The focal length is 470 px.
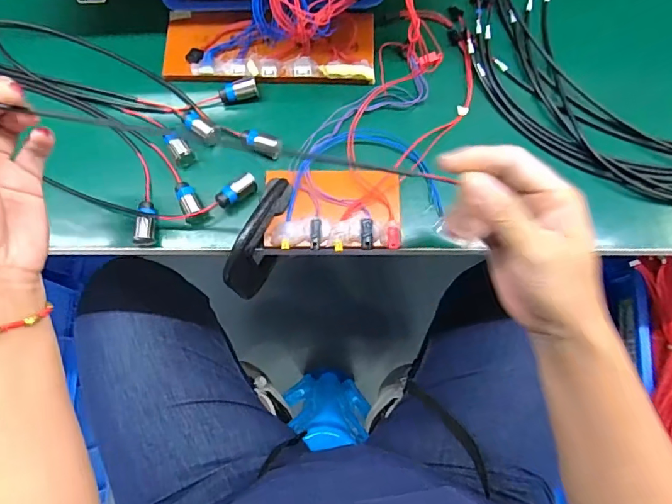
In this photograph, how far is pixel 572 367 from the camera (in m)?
0.325

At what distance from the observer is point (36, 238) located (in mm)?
285

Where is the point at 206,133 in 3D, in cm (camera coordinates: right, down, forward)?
(-11.7, -10.6, 41.3)

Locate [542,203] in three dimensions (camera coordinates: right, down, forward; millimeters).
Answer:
(127, -30, 298)

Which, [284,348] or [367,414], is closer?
[367,414]

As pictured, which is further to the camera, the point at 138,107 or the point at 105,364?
the point at 105,364

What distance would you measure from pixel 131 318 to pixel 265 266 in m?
0.180

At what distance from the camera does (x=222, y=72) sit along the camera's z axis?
1.421 feet

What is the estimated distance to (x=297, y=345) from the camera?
1095mm

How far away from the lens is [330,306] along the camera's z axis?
1106 mm

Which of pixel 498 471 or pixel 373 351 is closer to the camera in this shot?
pixel 498 471

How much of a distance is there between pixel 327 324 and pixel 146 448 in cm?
63.7

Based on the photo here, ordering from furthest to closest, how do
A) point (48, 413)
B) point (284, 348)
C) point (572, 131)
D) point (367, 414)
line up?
point (284, 348), point (367, 414), point (572, 131), point (48, 413)

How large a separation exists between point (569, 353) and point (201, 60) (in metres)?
0.390

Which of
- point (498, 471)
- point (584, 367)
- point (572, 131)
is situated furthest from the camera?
point (498, 471)

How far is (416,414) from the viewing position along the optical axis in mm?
568

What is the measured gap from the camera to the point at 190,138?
43.4 centimetres

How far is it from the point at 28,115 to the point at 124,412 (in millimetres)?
352

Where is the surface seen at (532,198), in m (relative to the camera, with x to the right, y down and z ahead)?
(0.121, -0.033, 0.298)

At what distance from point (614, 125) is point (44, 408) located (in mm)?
503

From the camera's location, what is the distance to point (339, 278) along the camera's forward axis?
109.5cm

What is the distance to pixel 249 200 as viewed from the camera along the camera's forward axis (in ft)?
1.404

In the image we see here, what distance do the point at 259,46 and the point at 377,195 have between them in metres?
0.186
